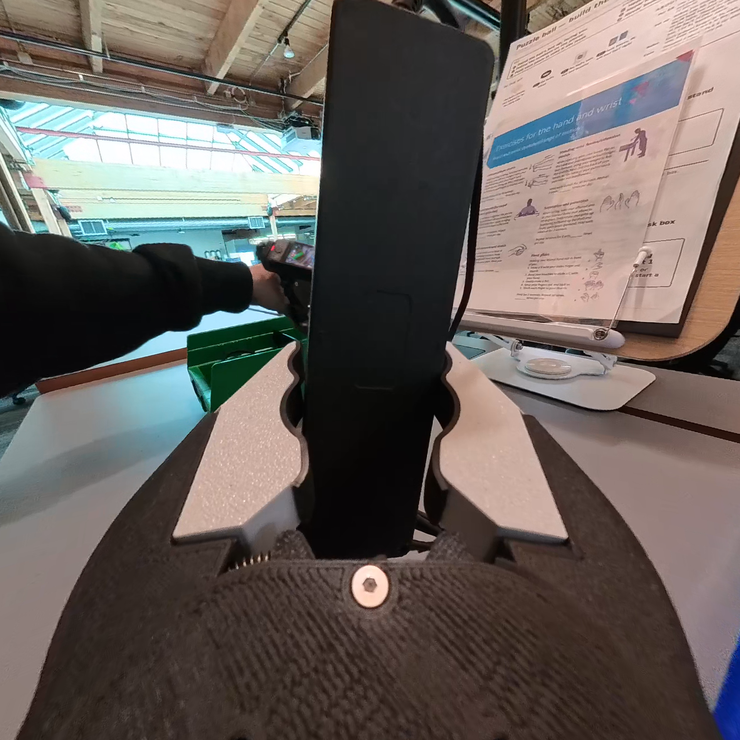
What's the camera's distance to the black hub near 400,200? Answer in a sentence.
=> The black hub near 400,200 sits 8.8 centimetres from the camera.
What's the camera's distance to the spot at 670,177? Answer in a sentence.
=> The spot at 670,177 sits 29.7 centimetres from the camera.
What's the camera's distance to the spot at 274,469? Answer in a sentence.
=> The spot at 274,469 sits 7.3 centimetres from the camera.
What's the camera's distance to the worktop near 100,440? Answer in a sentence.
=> The worktop near 100,440 sits 40.7 centimetres from the camera.
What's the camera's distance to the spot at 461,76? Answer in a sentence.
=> The spot at 461,76 sits 8.2 centimetres from the camera.
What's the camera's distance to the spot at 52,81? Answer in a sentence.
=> The spot at 52,81 sits 349.1 centimetres from the camera.
